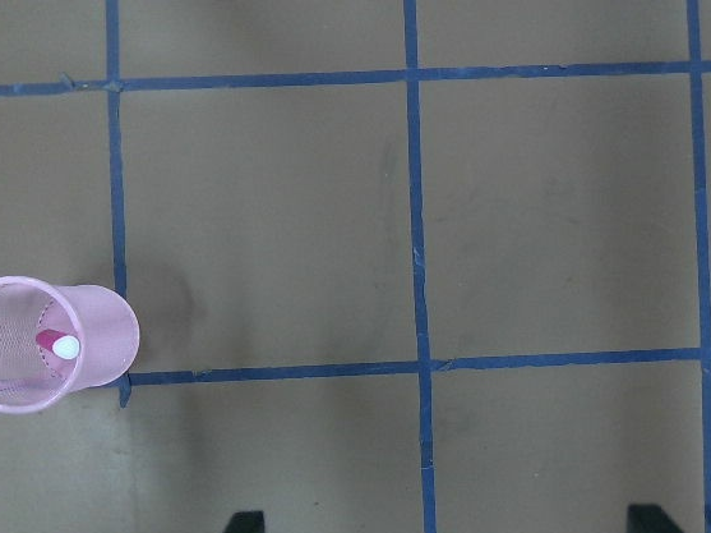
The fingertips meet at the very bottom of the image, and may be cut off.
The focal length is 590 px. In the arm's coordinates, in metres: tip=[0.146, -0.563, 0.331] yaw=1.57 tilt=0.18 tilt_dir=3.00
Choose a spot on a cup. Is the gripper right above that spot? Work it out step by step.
Cup: pixel (96, 338)
Where the gripper would land: (405, 403)
Error right in the image ≈ -0.211 m
Error up in the image ≈ 0.058 m
Image right, in the arm's axes = (cos(yaw), sin(yaw)) = (cos(1.57), sin(1.57)) = (0.001, 1.000)
Image up, in the arm's axes = (-sin(yaw), cos(yaw)) = (-1.000, 0.001)
Move = error right * image right + error up * image up = -0.211 * (0.001, 1.000) + 0.058 * (-1.000, 0.001) = (-0.058, -0.211) m
New position = tip + move = (0.146, -0.563) + (-0.058, -0.211) = (0.088, -0.774) m
Distance to move = sqrt((-0.058)^2 + (-0.211)^2) = 0.219 m
Lined up (within 0.02 m)? 0.219 >= 0.02, so no
